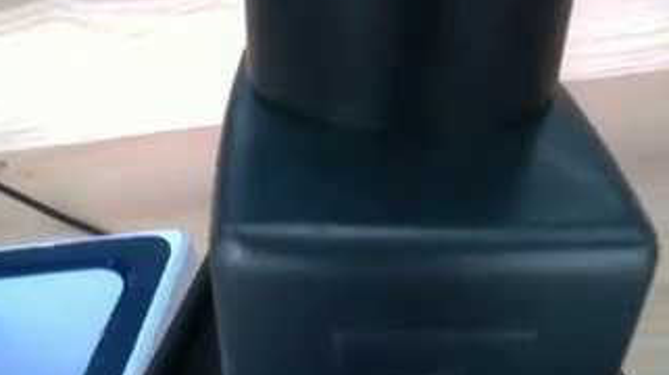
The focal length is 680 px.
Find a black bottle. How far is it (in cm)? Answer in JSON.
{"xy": [434, 246], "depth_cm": 5.4}
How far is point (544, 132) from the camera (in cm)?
6.5
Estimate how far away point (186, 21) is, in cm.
44.6
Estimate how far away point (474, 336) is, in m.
0.057
